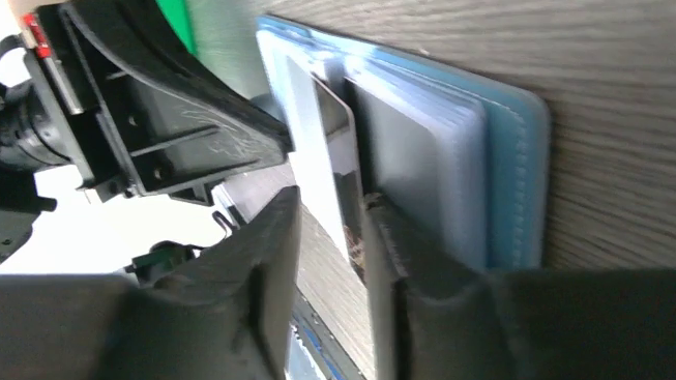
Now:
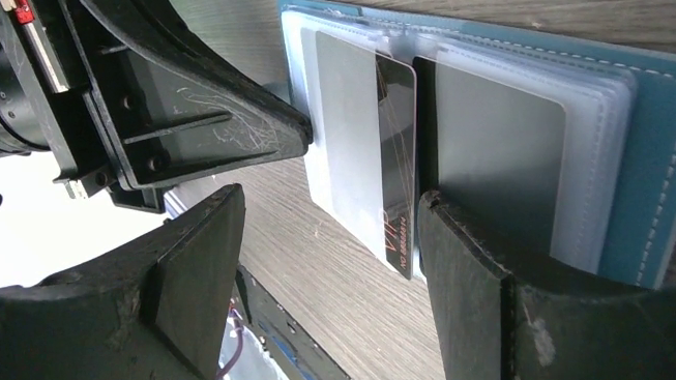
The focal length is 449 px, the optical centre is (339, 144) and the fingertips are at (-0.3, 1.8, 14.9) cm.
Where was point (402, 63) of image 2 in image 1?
[326, 88]
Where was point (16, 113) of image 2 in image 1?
[50, 132]
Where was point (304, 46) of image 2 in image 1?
[276, 62]
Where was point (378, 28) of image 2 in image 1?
[320, 50]
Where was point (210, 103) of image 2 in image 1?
[201, 118]
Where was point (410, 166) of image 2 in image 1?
[357, 171]
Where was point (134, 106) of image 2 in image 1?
[139, 122]
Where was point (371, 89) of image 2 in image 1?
[317, 106]
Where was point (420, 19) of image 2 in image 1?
[348, 42]
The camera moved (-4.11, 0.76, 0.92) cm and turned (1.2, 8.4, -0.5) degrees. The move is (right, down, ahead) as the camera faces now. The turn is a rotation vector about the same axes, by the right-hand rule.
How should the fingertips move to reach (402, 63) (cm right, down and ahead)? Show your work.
Same point in image 1: (326, 88)
Lens distortion: small
With the camera's turn undone = (326, 88) rotated by (-1.2, -8.4, 0.5) degrees = (260, 96)
Disparity in x = 260 - 402 = -142 px
Pixels from centre = 260 - 339 = -79 px
Depth = (focal length * move right - pixels from centre * move ahead) / disparity = (449 * (-4.11) - (-79) * 0.92) / (-142) = (-1845.39 - (-72.68)) / (-142) = -1772.71 / (-142) = 12.5 cm
Right of the camera = (x - centre x) * depth / focal length = (402 - 339) * 12.5 / 449 = 1.8 cm
Down from the camera = (y - centre y) * depth / focal length = (63 - 144) * 12.5 / 449 = -2.3 cm
From the fingertips = (right, down, depth) - fingertips = (1.8, -2.3, 12.5) - (-0.3, 1.8, 14.9) = (2.1, -4.1, -2.4) cm
Between the fingers? no
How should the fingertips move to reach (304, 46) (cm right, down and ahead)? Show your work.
Same point in image 1: (276, 62)
Lens distortion: small
With the camera's turn undone = (276, 62) rotated by (-1.2, -8.4, 0.5) degrees = (208, 68)
Disparity in x = 208 - 304 = -96 px
Pixels from centre = 208 - 339 = -131 px
Depth = (focal length * move right - pixels from centre * move ahead) / disparity = (449 * (-4.11) - (-131) * 0.92) / (-96) = (-1845.39 - (-120.52)) / (-96) = -1724.87 / (-96) = 18.0 cm
Right of the camera = (x - centre x) * depth / focal length = (304 - 339) * 18.0 / 449 = -1.4 cm
Down from the camera = (y - centre y) * depth / focal length = (46 - 144) * 18.0 / 449 = -3.9 cm
From the fingertips = (right, down, depth) - fingertips = (-1.4, -3.9, 18.0) - (-0.3, 1.8, 14.9) = (-1.1, -5.7, 3.1) cm
Between the fingers? no
